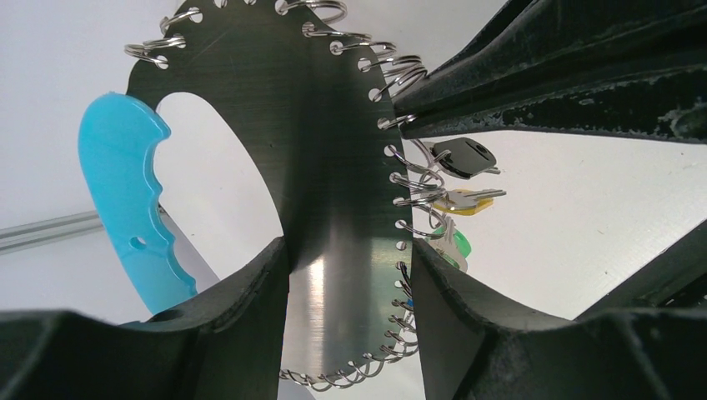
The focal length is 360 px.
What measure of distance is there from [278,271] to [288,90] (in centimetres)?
5.8

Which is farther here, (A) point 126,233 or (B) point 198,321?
(A) point 126,233

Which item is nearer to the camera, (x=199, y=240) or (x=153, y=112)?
(x=153, y=112)

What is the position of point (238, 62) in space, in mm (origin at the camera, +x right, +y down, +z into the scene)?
(-37, -45, 113)

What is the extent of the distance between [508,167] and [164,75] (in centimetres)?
30.5

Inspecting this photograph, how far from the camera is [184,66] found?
11.5 centimetres

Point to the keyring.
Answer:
[333,167]

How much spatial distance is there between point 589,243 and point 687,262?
67 millimetres

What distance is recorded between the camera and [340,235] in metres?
0.136

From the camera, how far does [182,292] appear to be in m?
0.155

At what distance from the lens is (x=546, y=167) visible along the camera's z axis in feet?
1.056

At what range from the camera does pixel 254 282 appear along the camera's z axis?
0.311 feet

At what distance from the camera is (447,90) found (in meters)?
0.102

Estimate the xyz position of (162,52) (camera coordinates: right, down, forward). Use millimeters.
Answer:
(-62, -48, 114)

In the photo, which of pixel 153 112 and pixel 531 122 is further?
pixel 153 112

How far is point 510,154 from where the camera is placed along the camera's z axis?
0.337 m

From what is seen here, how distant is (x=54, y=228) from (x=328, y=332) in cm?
74.6

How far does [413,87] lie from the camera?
0.112 metres
